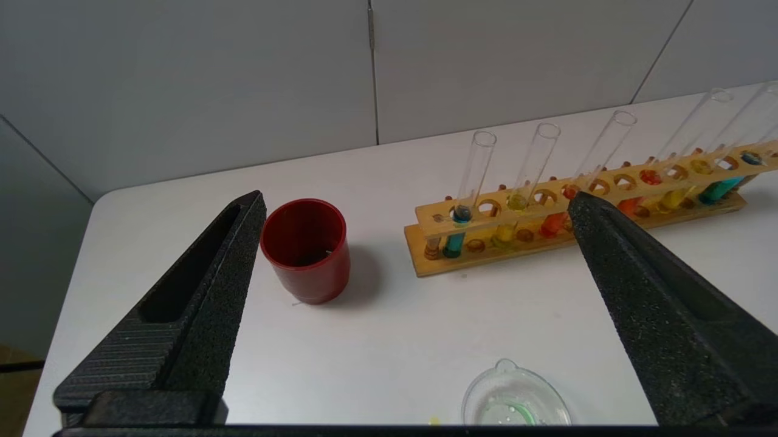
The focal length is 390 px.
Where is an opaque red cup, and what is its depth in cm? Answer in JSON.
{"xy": [304, 244], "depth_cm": 44.1}
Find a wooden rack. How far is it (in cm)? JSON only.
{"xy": [620, 182], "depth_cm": 42.0}
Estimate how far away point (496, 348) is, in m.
0.393
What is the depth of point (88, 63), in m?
0.392
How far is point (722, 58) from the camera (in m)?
0.575
